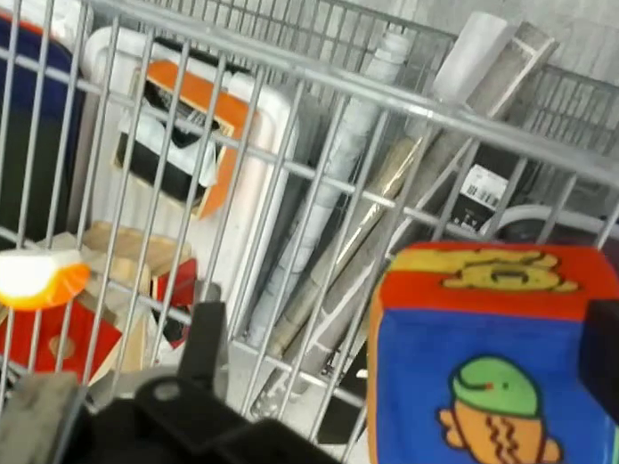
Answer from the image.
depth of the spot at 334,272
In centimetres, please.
91.2
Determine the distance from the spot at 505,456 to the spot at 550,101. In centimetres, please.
82.4
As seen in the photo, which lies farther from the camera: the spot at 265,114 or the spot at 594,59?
spot at 594,59
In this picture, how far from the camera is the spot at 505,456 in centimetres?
20.8
